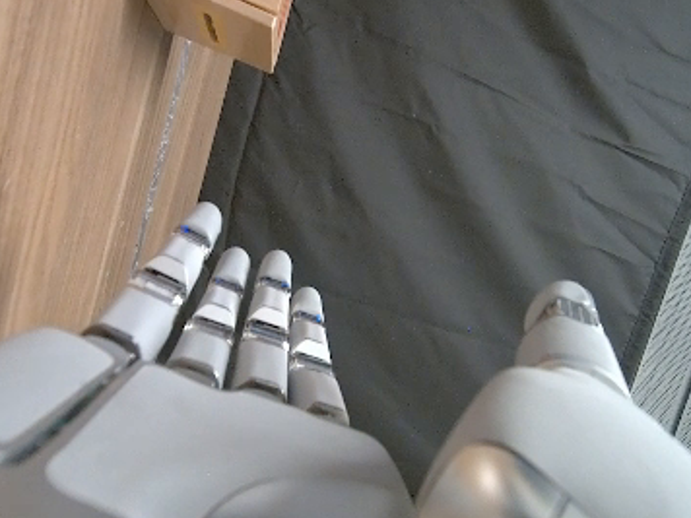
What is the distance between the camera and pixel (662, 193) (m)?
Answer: Estimated at 0.848 meters.
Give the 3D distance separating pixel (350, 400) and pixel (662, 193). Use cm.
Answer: Looks like 67.1 centimeters.
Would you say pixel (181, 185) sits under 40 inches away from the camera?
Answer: yes
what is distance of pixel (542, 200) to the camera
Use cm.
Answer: I'd say 80.0 centimeters.
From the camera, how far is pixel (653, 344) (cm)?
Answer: Somewhere near 87.4 centimeters.
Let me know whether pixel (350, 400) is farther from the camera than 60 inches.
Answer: no
